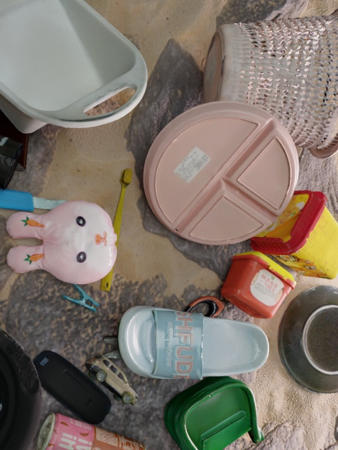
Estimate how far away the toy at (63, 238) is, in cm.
82.2
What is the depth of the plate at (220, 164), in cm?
84.4
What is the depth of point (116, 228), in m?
0.857
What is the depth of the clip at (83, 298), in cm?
83.9
